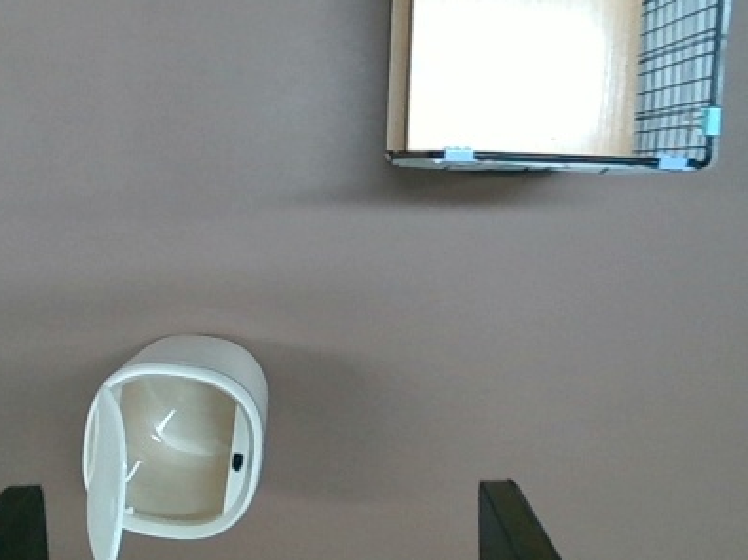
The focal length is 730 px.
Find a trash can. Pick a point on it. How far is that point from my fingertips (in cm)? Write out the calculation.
Where the fingertips would meet: pixel (270, 477), depth ≈ 15.5 cm
Trash can: pixel (177, 454), depth ≈ 67.0 cm
Forward = object depth − fingertip depth = 67.0 − 15.5 = 51.5 cm
Right of the fingertips ≈ -11.7 cm
Down from the fingertips ≈ 15.7 cm
Total distance = √(forward² + right² + down²) = √(51.5² + (-11.7)² + 15.7²) = 55.1 cm
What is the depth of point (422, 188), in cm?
66.2
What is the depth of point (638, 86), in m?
0.500
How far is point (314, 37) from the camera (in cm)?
65.1
